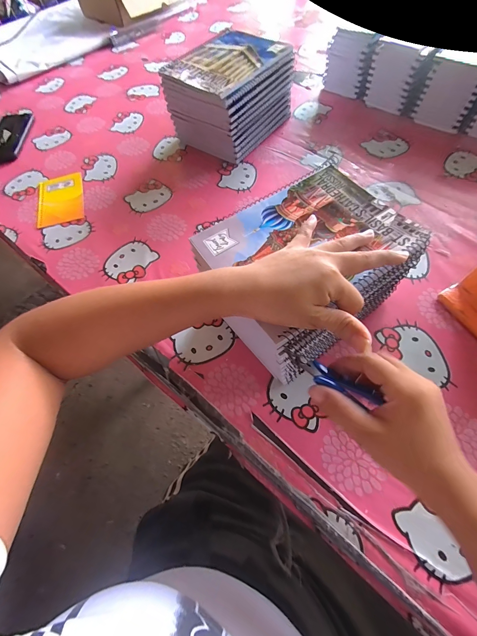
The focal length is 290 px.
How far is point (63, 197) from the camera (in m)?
0.53
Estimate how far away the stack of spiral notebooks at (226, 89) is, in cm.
55.0
